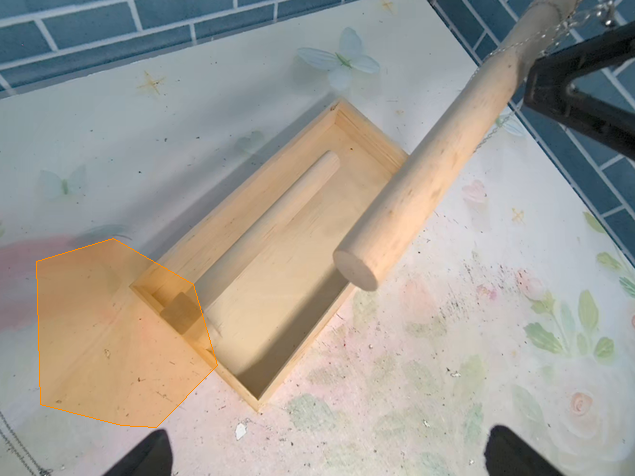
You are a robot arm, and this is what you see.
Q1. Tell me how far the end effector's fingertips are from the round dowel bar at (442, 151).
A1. 94 millimeters.

